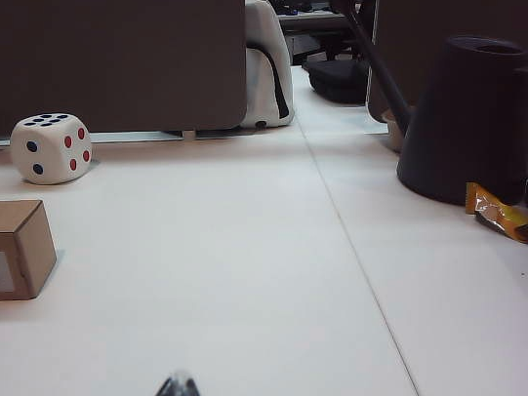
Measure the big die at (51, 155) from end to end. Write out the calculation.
True span: about 10.3 cm
Edge pixels: (51, 113), (51, 183)
Span in the image = 183 - 113 = 70 px
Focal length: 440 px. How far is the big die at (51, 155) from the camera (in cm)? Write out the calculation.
Distance = focal length * true span / span in the image = 440 * 10.3 / 70 = 64.7 cm
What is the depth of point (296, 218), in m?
0.502
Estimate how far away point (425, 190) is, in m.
0.540
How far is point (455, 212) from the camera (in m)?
0.502
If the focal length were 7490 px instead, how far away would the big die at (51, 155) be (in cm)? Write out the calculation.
Distance = focal length * true span / span in the image = 7490 * 10.3 / 70 = 1102.1 cm
